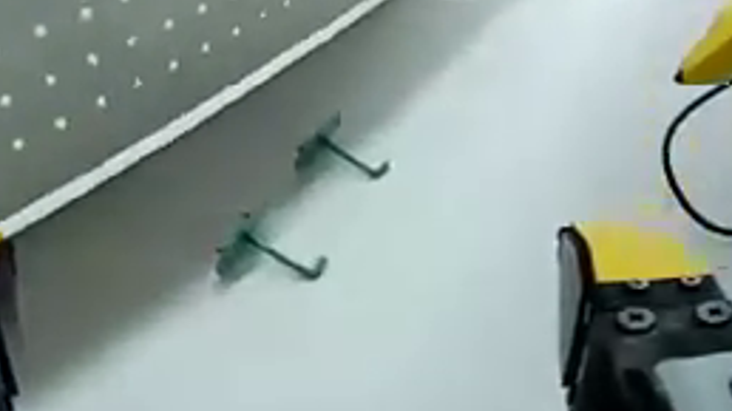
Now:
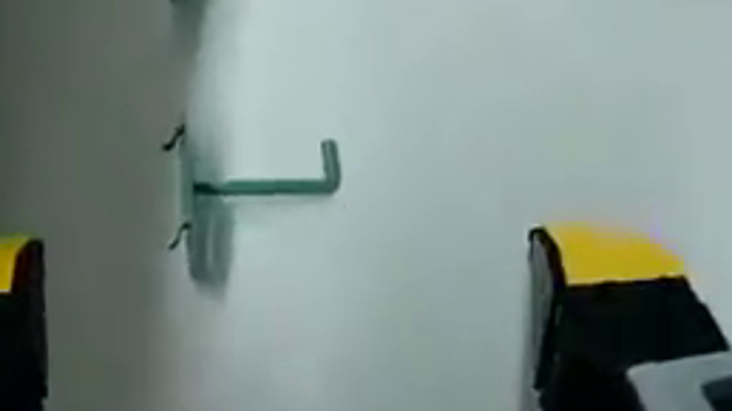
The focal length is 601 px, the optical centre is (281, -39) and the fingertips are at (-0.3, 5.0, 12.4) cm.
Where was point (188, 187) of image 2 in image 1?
[242, 237]
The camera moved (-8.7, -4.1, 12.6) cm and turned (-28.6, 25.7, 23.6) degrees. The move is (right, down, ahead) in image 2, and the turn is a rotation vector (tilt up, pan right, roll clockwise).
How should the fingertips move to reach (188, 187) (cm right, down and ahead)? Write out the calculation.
Same point in image 1: (242, 237)
Lens distortion: too large to triangulate
Depth: about 14.3 cm
Right of the camera: about -2.3 cm
Down from the camera: about 5.7 cm
From the fingertips = (right, down, depth) - fingertips = (-2.3, 5.7, 14.3) - (-0.3, 5.0, 12.4) = (-2.0, 0.7, 1.9) cm
Would the fingertips close on that exact spot? no
